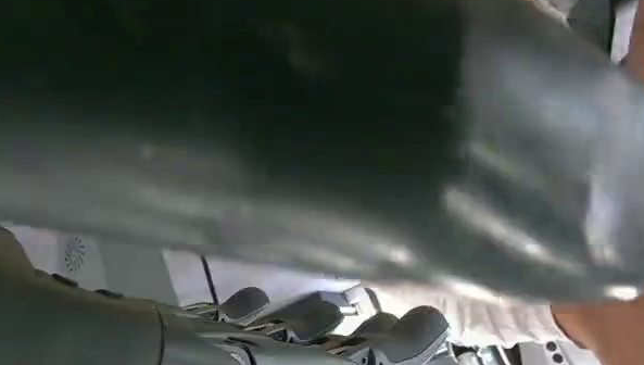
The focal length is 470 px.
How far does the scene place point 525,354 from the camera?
153.5 cm

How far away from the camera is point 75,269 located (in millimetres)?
1139

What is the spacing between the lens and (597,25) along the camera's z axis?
88.5cm

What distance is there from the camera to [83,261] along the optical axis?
3.696 ft
